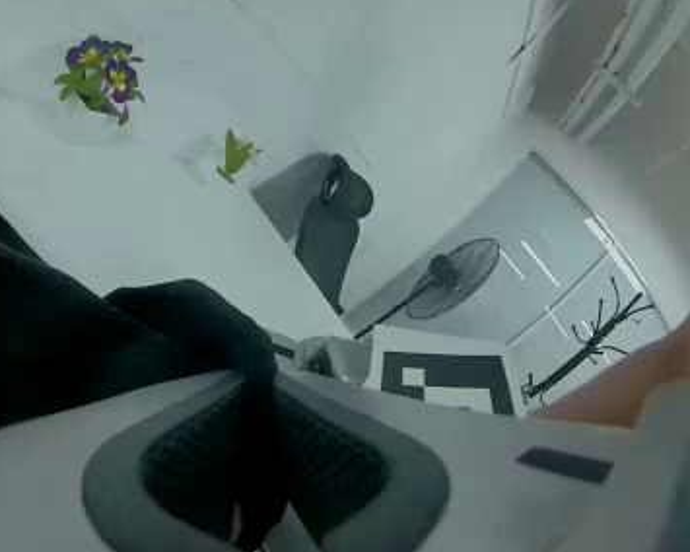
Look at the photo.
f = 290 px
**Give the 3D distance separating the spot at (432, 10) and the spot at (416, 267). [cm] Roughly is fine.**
207cm

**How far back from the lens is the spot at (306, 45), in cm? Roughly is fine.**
49cm

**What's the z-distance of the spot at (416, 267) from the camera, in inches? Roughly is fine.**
102in

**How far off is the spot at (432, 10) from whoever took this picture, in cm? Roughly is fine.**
64cm

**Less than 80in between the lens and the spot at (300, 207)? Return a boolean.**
true

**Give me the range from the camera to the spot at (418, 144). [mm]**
1339mm

